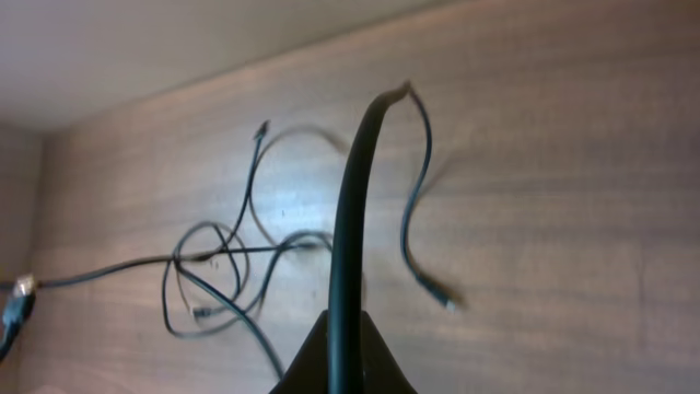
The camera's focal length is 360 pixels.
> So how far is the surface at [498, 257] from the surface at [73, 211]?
82.6 cm
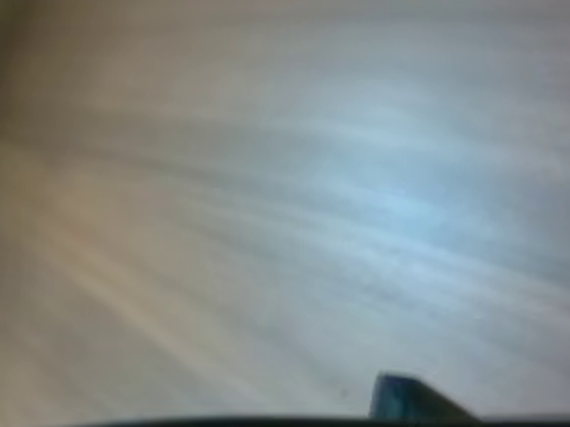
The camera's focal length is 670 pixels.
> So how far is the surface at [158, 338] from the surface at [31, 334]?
21.1 cm
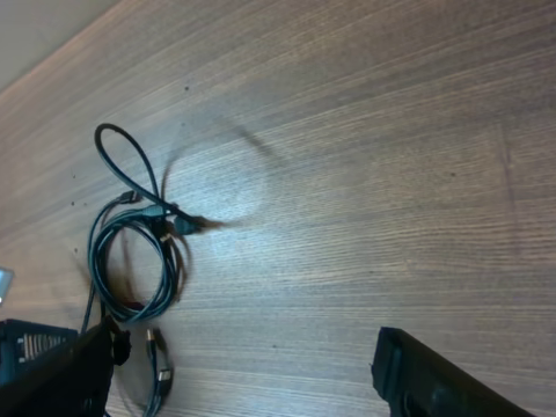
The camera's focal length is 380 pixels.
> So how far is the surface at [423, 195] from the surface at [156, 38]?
34.9 cm
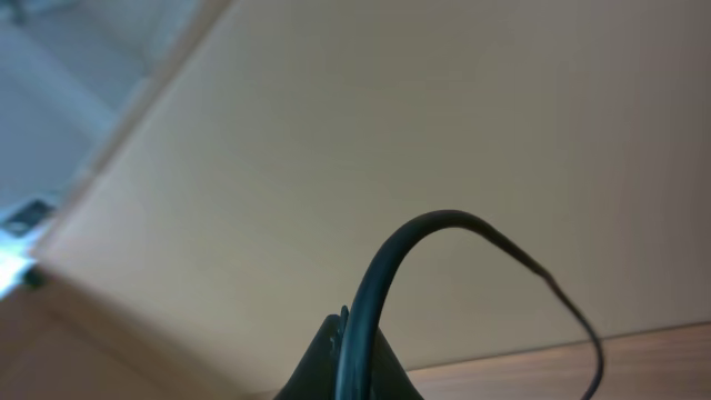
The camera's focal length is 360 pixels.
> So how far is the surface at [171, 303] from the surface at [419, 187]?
77.4 cm
